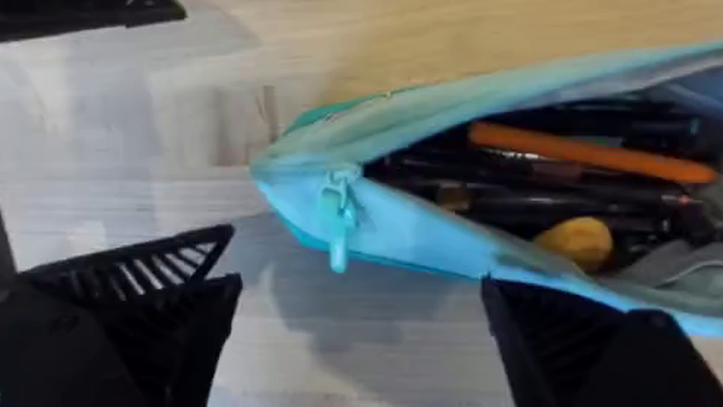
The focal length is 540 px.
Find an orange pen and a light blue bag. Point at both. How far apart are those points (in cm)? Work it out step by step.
Orange pen: pixel (494, 136), depth ≈ 24.8 cm
Light blue bag: pixel (351, 217), depth ≈ 22.8 cm
Gap in the image plane ≈ 7.6 cm
Depth gap = 24.8 - 22.8 = 2.0 cm
Straight-line distance = √(gap in the image plane² + depth gap²) = √(7.6² + 2.0²) = 7.9 cm
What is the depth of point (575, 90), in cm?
19.7
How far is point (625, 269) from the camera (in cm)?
25.6
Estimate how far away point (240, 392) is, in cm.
33.7
